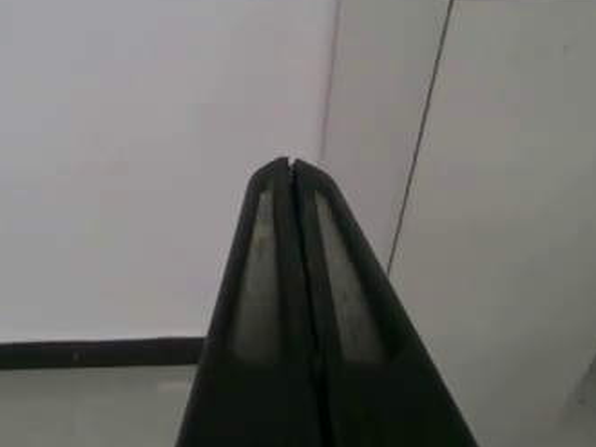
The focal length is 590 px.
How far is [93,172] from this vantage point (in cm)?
70.2

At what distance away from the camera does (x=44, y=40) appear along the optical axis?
0.588 metres

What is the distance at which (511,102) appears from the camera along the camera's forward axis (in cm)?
39.0

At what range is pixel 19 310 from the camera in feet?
2.781

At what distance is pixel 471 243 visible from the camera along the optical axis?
1.563ft

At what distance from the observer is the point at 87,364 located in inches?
36.75

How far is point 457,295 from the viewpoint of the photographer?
52.0 cm

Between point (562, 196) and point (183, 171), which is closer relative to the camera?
point (562, 196)

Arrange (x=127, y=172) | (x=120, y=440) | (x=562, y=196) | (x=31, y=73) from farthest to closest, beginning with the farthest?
(x=120, y=440)
(x=127, y=172)
(x=31, y=73)
(x=562, y=196)

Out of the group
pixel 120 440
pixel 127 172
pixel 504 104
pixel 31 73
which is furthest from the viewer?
pixel 120 440

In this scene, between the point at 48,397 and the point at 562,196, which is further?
the point at 48,397

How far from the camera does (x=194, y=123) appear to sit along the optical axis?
0.674 m

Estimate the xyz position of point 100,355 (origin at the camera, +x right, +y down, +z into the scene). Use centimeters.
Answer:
(-31.3, 20.9, 92.1)

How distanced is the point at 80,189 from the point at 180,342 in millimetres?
322

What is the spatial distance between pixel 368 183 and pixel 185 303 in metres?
0.455

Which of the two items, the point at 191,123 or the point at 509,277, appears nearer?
the point at 509,277

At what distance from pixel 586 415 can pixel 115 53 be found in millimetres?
752

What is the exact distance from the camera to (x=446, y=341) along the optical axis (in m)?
0.565

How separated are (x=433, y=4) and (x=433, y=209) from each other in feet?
0.501

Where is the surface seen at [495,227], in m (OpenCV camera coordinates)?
(0.148, 0.002, 0.468)

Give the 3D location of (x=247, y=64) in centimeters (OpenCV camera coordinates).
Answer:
(-5.6, -17.2, 63.4)

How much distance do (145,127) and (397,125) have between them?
1.138ft

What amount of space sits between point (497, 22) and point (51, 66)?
1.503 ft
